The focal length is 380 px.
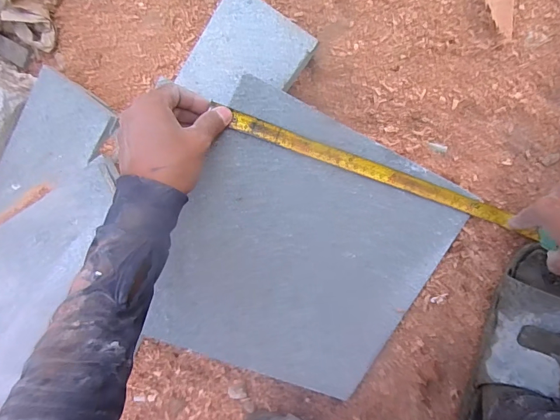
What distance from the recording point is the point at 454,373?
1.557ft

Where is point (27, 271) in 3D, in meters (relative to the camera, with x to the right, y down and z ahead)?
(-0.349, 0.085, 0.528)

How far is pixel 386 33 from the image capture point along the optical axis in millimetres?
431

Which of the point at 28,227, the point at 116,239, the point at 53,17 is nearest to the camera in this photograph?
the point at 116,239

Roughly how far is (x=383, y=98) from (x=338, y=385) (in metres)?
0.361

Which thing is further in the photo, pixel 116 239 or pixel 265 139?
pixel 265 139

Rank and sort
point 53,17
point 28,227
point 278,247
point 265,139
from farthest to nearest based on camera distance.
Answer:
point 53,17
point 28,227
point 278,247
point 265,139

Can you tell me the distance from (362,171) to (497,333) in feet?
0.746

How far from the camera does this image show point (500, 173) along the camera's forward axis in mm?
433

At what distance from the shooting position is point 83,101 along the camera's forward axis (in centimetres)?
48.9

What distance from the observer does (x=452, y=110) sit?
0.434 meters

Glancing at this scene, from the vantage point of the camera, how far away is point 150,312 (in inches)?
16.50

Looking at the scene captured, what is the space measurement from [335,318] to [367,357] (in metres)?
0.068

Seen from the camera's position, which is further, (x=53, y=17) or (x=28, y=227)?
(x=53, y=17)

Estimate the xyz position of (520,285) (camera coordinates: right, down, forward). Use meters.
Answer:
(0.251, 0.079, 0.402)

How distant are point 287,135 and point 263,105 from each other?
0.122 feet

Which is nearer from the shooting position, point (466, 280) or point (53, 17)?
point (466, 280)

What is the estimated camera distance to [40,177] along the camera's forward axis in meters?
0.528

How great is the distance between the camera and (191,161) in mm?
297

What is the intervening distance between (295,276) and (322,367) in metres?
0.135

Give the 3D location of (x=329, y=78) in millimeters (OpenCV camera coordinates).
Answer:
(59, -156, 447)

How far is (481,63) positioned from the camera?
421 mm

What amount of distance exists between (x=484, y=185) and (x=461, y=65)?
0.455 ft
